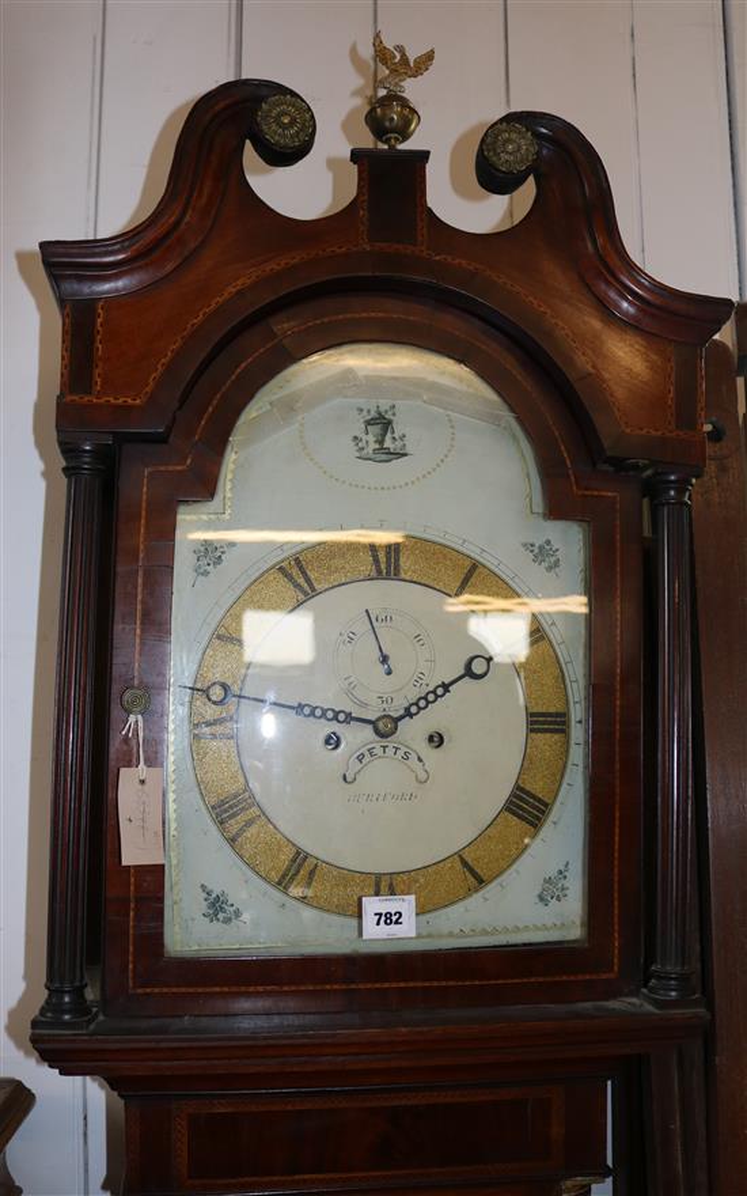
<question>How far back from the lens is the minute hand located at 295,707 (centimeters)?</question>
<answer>Around 123.5 centimeters.</answer>
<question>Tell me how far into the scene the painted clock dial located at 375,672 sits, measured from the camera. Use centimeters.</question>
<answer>Roughly 124.6 centimeters from the viewpoint.</answer>
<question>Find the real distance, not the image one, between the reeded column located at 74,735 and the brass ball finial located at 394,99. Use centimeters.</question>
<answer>Around 54.7 centimeters, point to point.</answer>
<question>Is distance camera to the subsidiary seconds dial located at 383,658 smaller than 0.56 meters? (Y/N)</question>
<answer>N.</answer>
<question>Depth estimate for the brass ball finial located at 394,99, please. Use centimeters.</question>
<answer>127.0 centimeters from the camera.</answer>
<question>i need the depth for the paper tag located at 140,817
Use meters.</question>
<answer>1.195 meters from the camera.</answer>
